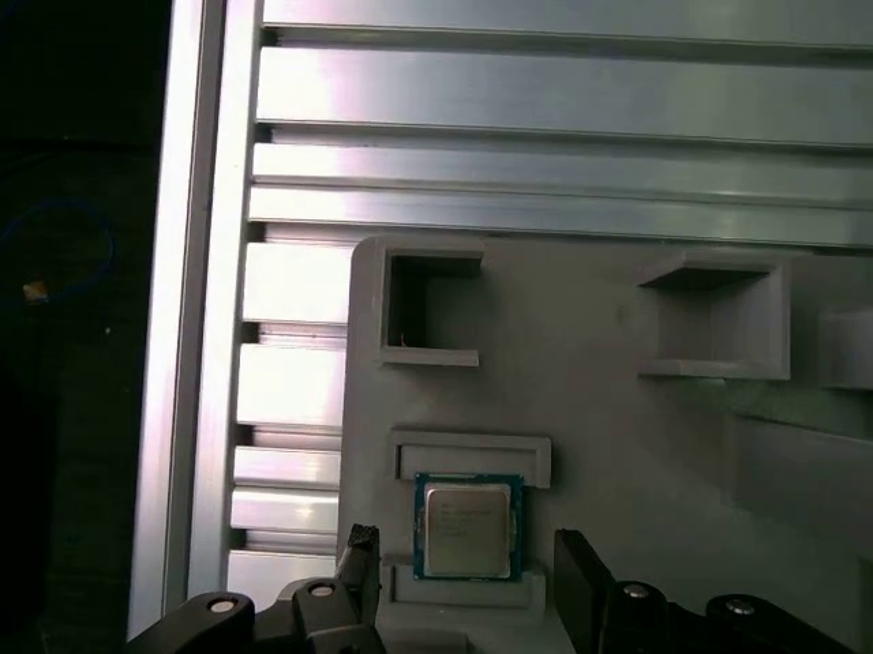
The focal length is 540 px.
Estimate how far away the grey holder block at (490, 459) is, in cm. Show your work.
True span ~ 5.5 cm
Edge pixels: (393, 455), (550, 462)
Apparent span = sqrt((550 - 393)**2 + (462 - 455)**2) = 157 px
Distance = focal length * true span / apparent span = 540 * 5.5 / 157 = 18.9 cm
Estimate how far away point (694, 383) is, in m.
0.20
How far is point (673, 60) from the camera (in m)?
0.21
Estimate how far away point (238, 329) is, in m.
0.21
